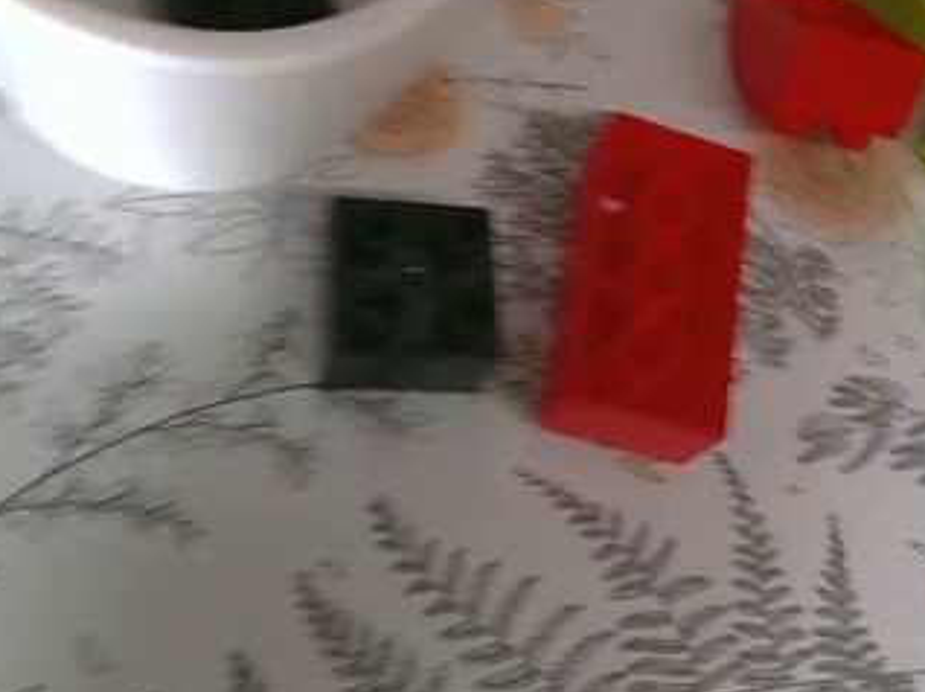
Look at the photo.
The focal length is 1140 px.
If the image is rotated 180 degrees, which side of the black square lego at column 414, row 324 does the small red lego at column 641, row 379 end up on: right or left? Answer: left
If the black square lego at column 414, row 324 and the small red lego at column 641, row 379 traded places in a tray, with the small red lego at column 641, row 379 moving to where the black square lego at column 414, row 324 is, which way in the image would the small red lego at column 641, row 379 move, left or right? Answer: left
